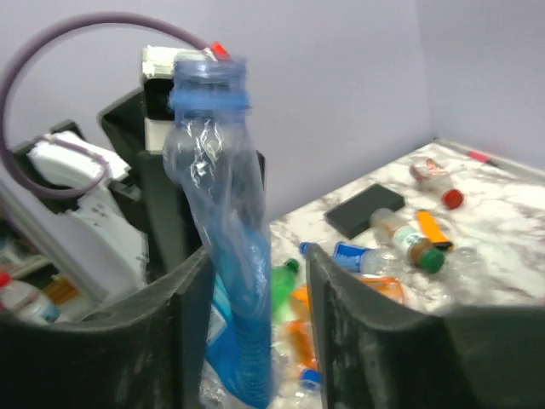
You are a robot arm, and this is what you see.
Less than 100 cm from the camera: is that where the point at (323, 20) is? Yes.
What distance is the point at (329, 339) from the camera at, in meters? Looks like 0.065 m.
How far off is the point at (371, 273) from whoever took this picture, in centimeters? That's 57.8 cm.
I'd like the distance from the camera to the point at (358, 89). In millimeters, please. It's 860 mm away.
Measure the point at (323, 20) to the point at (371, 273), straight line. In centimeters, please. ~57.8 cm
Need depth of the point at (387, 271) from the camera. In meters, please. It's about 0.627 m away.
